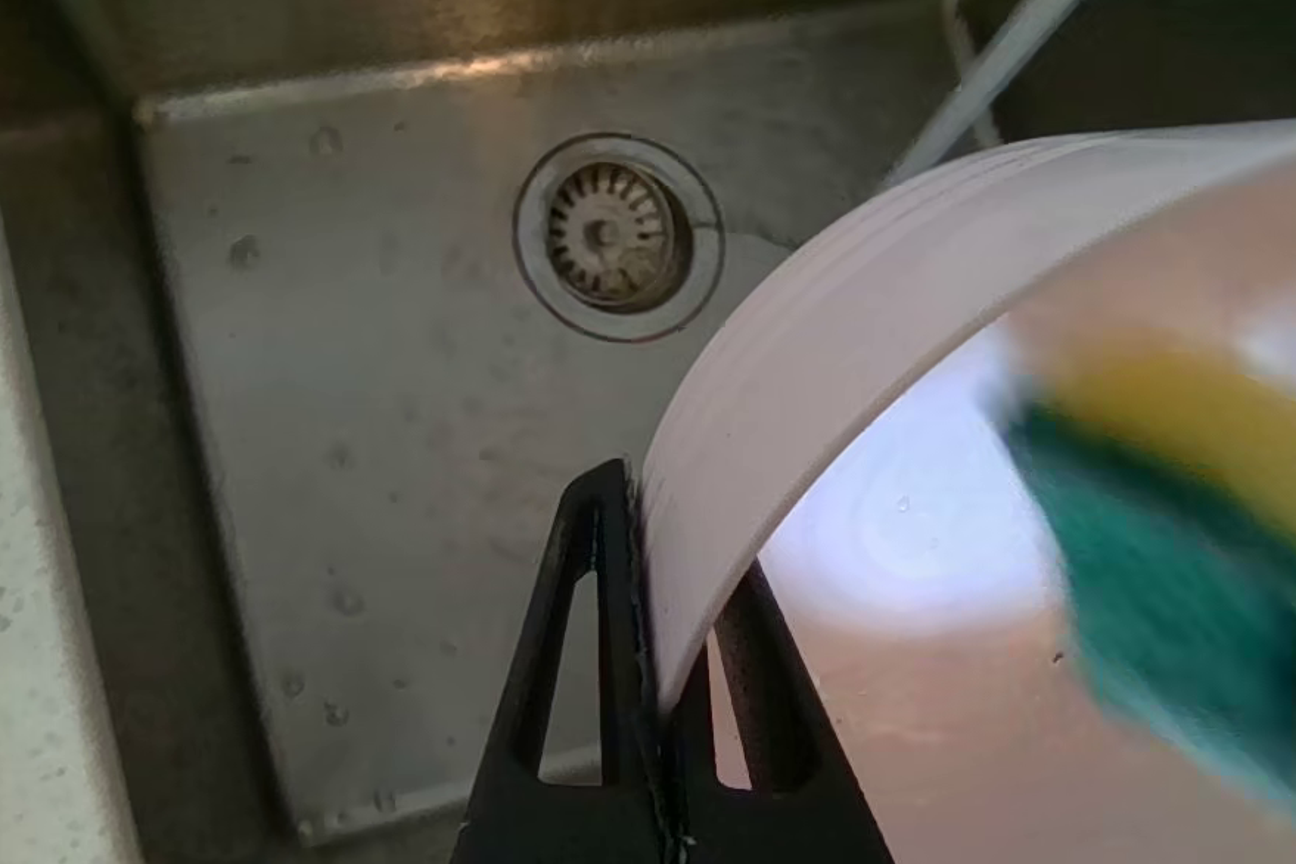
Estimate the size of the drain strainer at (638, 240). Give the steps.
Physical size ~ 11.4 cm
Edges: (516, 225), (721, 251)
Size in the image = sqrt((721 - 516)**2 + (251 - 225)**2) = 207 px
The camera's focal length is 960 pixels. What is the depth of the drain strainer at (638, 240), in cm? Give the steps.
Depth = focal length * physical size / size in the image = 960 * 11.4 / 207 = 52.9 cm
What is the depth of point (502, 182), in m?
0.515
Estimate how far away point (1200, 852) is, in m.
0.159
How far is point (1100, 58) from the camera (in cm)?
48.2
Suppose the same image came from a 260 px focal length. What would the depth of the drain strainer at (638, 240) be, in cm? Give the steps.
Depth = focal length * physical size / size in the image = 260 * 11.4 / 207 = 14.3 cm
